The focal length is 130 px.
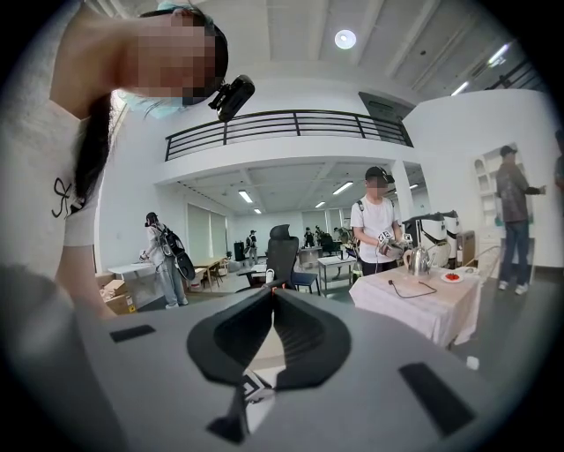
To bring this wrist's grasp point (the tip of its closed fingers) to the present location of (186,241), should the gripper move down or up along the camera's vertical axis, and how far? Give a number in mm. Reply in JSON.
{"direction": "down", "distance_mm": 360}

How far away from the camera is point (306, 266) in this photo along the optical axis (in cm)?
403.4

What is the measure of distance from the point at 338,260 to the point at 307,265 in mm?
2092

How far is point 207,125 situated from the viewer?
2.35 metres

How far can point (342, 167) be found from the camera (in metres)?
3.01

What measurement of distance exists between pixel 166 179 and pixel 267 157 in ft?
6.97

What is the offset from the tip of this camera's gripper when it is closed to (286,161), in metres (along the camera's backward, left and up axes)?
(-2.236, -0.201, 1.258)

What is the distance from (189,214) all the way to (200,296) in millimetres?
2357

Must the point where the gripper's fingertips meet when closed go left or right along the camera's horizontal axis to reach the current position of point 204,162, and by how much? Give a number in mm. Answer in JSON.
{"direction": "left", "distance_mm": 1339}

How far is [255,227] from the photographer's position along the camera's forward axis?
194.36 inches

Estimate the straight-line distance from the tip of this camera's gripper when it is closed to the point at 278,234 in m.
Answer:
1.40

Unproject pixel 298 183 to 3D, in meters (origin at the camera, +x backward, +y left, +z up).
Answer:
(-3.703, -0.628, 1.246)

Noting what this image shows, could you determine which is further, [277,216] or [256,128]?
[277,216]

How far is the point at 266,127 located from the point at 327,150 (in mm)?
1321

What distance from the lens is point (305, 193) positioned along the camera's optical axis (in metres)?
4.55

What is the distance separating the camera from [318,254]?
406.0 cm

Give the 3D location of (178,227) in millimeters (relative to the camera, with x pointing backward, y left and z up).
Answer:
(-2999, 2531, -21)

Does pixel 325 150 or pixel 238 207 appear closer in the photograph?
pixel 325 150

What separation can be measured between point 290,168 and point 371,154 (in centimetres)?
174.2

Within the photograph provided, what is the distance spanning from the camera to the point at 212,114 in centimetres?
240.5

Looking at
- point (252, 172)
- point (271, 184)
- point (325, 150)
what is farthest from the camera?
point (271, 184)

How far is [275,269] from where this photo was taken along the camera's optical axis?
4.759 feet

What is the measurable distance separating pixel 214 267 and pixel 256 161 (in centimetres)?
307.6

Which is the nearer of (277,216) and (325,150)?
(325,150)

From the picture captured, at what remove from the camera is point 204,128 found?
237.5 cm

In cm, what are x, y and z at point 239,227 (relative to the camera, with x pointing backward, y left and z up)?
(-488.4, 139.2, -3.1)

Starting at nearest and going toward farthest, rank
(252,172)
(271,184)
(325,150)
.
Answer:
(325,150) < (252,172) < (271,184)
